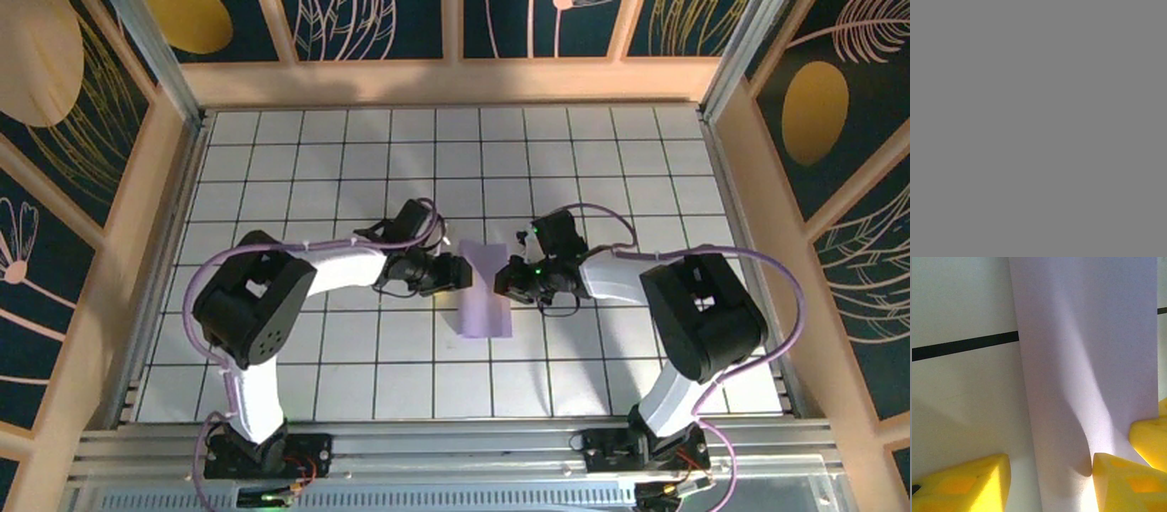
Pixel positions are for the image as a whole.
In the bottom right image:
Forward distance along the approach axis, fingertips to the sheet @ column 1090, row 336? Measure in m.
It's 0.031 metres.
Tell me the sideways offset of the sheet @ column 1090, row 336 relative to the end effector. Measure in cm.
My estimate is 1.9 centimetres to the right.
